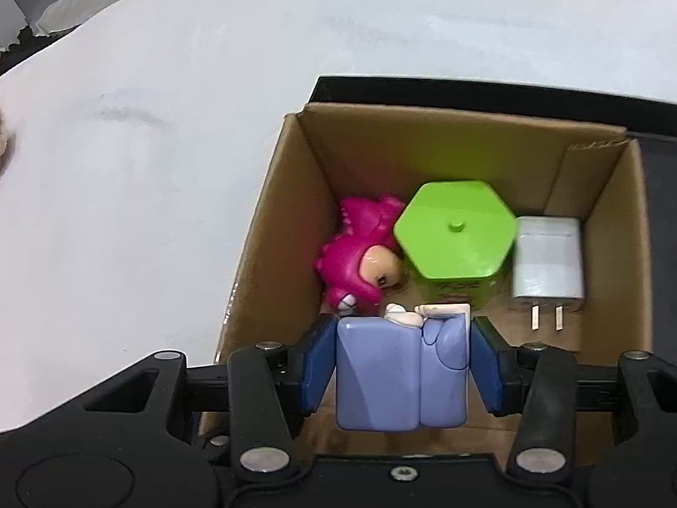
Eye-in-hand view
**Along the camera's left-right direction, which way would the white charger plug have to move to get farther from the lavender block toy at 401,375: left or right? Answer in JSON.**
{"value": "right"}

**If this photo were cut into a left photo and a right photo, which one, left or right, would the green hexagonal container at 453,237 mostly be missing from? Answer in JSON.**
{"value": "left"}

**If someone accidentally deleted half the image and the white charger plug survived, which half went, right or left? Answer in JSON.**
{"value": "left"}

**Of the lavender block toy at 401,375 and the white charger plug, is the white charger plug the one that isn't nearer the camera? Answer in JSON.**
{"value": "yes"}

**Would the open cardboard box at 617,211 mostly fit inside a crop of the image's left half? Answer in JSON.**
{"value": "no"}

**Compared with the white charger plug, does the lavender block toy at 401,375 have more room between it and the photo's top edge? Answer in JSON.**
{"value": "yes"}

